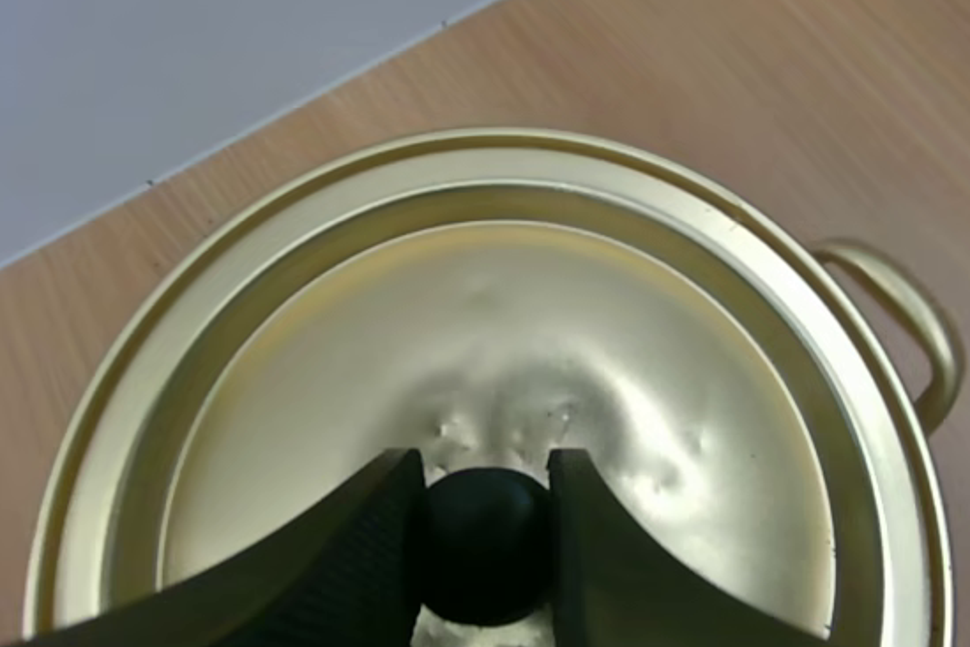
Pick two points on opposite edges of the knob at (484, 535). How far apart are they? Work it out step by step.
Real size ≈ 2.5 cm
Edges: (484, 467), (484, 624)
Size in pixels = 624 - 467 = 157 px
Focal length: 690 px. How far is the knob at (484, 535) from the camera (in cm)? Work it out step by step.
Distance from the camera = focal length × real size / size in pixels = 690 × 2.5 / 157 = 11.0 cm
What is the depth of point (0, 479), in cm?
24.3
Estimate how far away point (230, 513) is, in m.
0.147
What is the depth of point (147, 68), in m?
0.300
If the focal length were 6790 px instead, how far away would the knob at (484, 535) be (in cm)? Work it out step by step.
Distance from the camera = focal length × real size / size in pixels = 6790 × 2.5 / 157 = 108.1 cm
